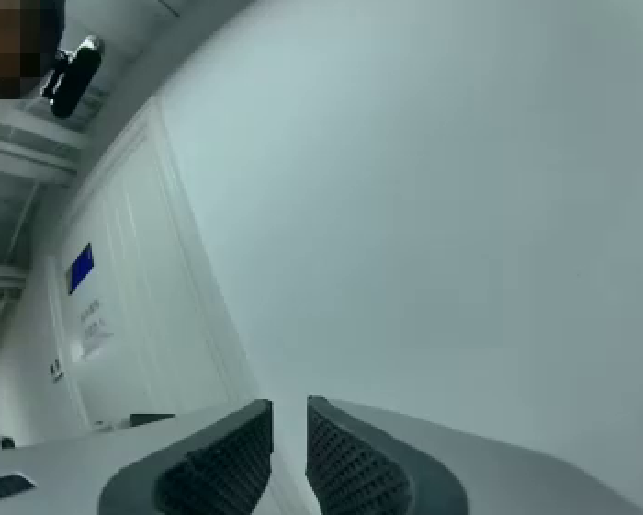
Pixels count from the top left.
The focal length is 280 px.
Distance of the surface at (63,160) from the lens? I need it in cm. Answer in JSON.
=> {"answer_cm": 108.4}
Tell me by how much the surface at (78,205) is farther from the camera than the pale wall at (485,155). I need it in cm. Answer in JSON.
=> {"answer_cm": 55.1}
checking depth order, the surface at (267,289) or the surface at (441,370) nearer the camera? Answer in JSON.
=> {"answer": "surface at (441,370)"}
please estimate depth for the surface at (307,114)
I need it in cm. Answer in JSON.
=> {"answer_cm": 67.7}
